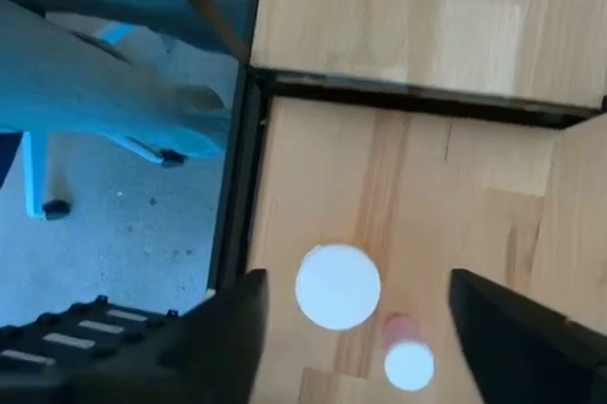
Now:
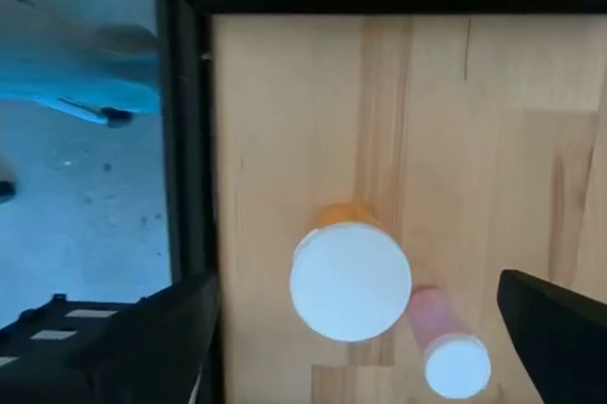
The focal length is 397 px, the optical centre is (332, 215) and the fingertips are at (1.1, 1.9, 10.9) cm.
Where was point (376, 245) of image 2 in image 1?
[359, 262]
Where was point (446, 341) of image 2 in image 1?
[403, 343]
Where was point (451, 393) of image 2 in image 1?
[403, 384]
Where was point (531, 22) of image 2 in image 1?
[497, 128]
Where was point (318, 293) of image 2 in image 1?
[315, 289]
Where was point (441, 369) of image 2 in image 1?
[398, 364]
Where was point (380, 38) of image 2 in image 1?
[387, 126]
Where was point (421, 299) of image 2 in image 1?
[395, 323]
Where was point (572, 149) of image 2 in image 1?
[523, 223]
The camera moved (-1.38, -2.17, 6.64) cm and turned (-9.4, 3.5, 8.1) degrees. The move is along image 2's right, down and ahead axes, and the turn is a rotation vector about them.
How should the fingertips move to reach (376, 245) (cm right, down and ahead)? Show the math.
In image 1: (359, 262)
Lens distortion: small
With the camera's turn undone = (359, 262) rotated by (9.4, -3.5, -8.1) degrees = (336, 194)
Disparity in y = 194 - 245 = -51 px
Pixels from centre = 194 - 215 = -21 px
Depth = (focal length · move down - pixels from centre · move ahead) / disparity = (397 · (-2.17) - (-21) · 6.64) / (-51) = (-861.49 - (-139.44)) / (-51) = -722.05 / (-51) = 14.2 cm
Right of the camera = (x - centre x) · depth / focal length = (376 - 332) · 14.2 / 397 = 1.6 cm
Down from the camera = (y - centre y) · depth / focal length = (245 - 215) · 14.2 / 397 = 1.1 cm
From the fingertips = (right, down, depth) - fingertips = (1.6, 1.1, 14.2) - (1.1, 1.9, 10.9) = (0.5, -0.8, 3.3) cm
Between the fingers? no
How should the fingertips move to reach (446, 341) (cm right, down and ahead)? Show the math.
In image 1: (403, 343)
Lens distortion: small
With the camera's turn undone = (403, 343) rotated by (9.4, -3.5, -8.1) degrees = (388, 264)
Disparity in y = 264 - 341 = -77 px
Pixels from centre = 264 - 215 = 49 px
Depth = (focal length · move down - pixels from centre · move ahead) / disparity = (397 · (-2.17) - 49 · 6.64) / (-77) = (-861.49 - 325.36) / (-77) = -1186.85 / (-77) = 15.4 cm
Right of the camera = (x - centre x) · depth / focal length = (446 - 332) · 15.4 / 397 = 4.4 cm
Down from the camera = (y - centre y) · depth / focal length = (341 - 215) · 15.4 / 397 = 4.9 cm
From the fingertips = (right, down, depth) - fingertips = (4.4, 4.9, 15.4) - (1.1, 1.9, 10.9) = (3.3, 3.0, 4.5) cm
Between the fingers? no
